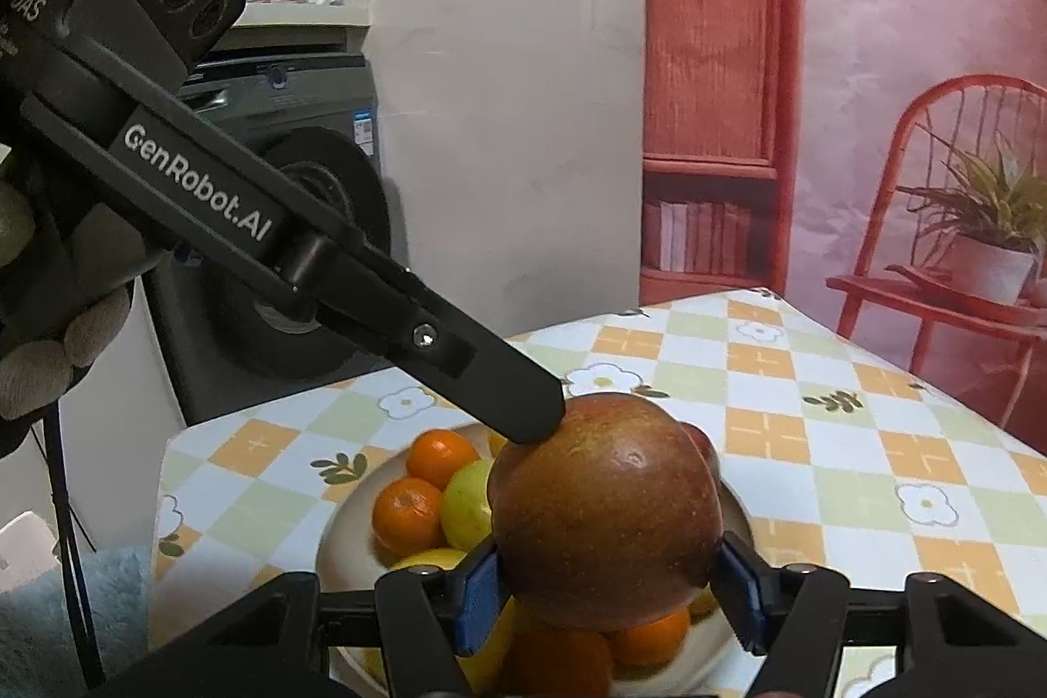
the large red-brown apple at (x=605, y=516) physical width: 2 inches.
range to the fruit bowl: 9 inches.
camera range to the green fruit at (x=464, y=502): 9 inches.
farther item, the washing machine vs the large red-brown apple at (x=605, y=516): The washing machine.
